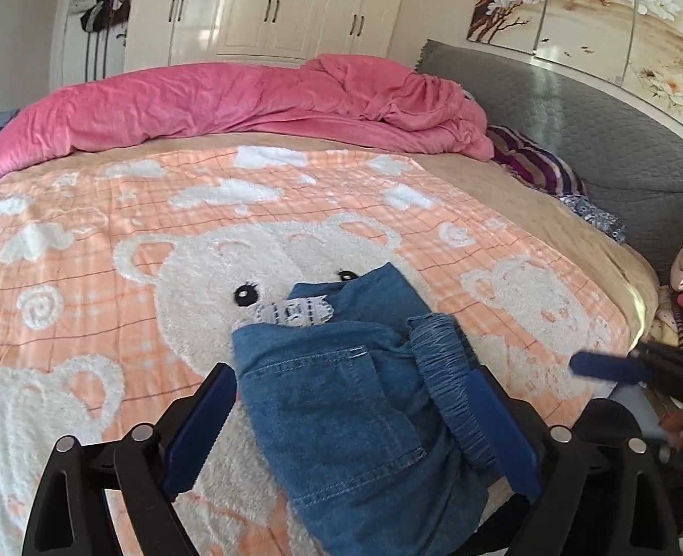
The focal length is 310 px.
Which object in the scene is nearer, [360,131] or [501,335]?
[501,335]

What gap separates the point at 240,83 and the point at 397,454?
901 millimetres

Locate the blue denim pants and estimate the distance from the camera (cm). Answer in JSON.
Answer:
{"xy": [355, 412], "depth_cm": 17.6}

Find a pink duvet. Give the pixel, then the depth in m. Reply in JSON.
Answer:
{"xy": [233, 103], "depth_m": 0.705}

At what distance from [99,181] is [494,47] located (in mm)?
2223

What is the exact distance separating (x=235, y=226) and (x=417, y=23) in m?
2.774

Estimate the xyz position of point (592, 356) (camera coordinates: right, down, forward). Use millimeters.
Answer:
(148, 46, 134)

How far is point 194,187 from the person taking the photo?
1.471 feet

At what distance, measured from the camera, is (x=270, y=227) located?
1.304 ft

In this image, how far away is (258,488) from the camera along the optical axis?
6.33 inches

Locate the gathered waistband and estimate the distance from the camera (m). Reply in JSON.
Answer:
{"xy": [448, 377], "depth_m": 0.186}

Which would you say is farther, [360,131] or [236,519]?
[360,131]

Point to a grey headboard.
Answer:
(608, 134)

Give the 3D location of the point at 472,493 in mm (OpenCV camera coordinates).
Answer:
(79, 131, 143)

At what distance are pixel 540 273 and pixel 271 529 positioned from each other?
0.516 m

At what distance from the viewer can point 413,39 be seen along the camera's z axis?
2064 mm

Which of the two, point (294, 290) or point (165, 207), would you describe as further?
point (165, 207)

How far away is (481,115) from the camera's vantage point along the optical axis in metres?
1.138

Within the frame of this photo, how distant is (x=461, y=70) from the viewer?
5.166 ft

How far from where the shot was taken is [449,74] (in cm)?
164.5

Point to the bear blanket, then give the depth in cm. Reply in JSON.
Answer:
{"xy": [103, 264], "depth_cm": 27.4}

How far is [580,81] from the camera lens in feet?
3.320
